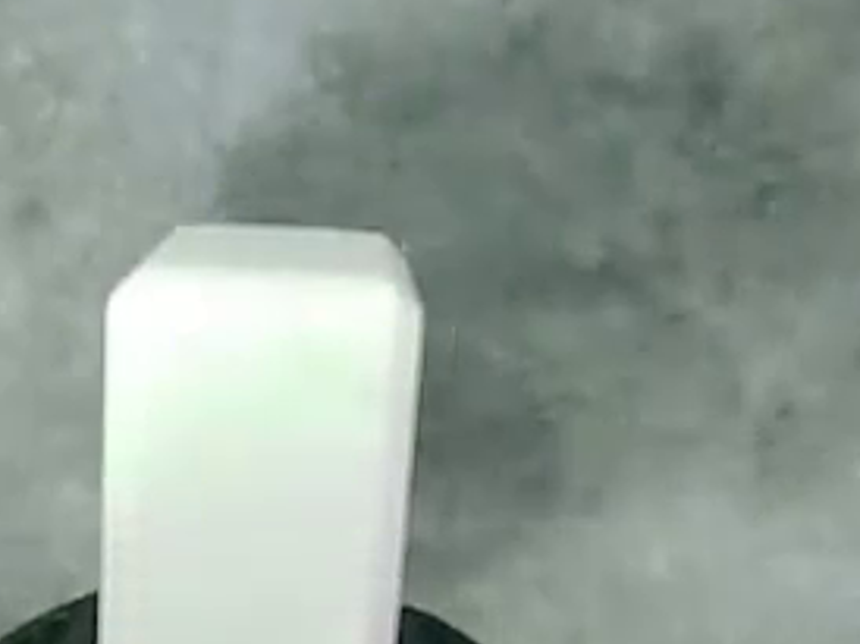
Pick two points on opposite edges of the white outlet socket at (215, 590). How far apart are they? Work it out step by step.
True size ~ 2.3 cm
Edge pixels: (101, 587), (399, 595)
Size in the image = sqrt((399 - 101)**2 + (595 - 587)**2) = 298 px
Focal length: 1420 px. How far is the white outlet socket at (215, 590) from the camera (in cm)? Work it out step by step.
Depth = focal length * true size / size in the image = 1420 * 2.3 / 298 = 11.0 cm
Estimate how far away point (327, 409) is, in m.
0.10
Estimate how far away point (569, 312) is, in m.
0.14
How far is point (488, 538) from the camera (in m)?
0.15
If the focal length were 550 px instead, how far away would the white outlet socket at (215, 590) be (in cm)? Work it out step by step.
Depth = focal length * true size / size in the image = 550 * 2.3 / 298 = 4.2 cm
